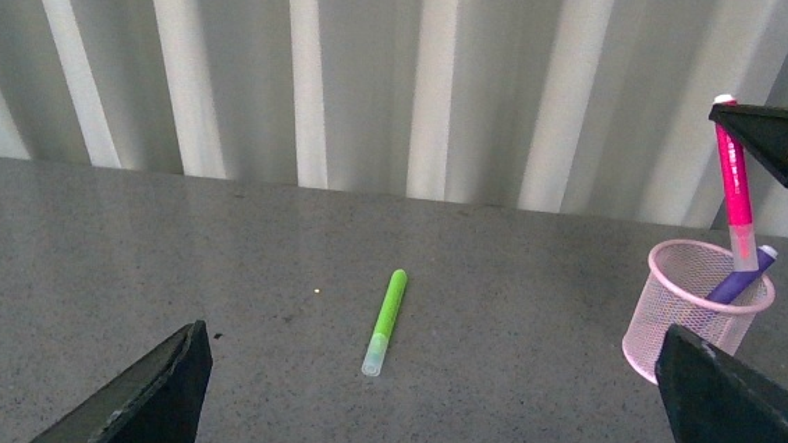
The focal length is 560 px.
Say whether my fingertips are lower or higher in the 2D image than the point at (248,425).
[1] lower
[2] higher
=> 2
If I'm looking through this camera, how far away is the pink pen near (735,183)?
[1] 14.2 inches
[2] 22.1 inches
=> 1
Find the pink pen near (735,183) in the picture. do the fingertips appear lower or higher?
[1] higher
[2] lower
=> 2
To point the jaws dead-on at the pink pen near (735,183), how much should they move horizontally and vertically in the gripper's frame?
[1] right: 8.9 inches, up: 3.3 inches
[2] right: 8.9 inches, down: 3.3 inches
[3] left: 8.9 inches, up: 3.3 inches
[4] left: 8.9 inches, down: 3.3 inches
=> 2
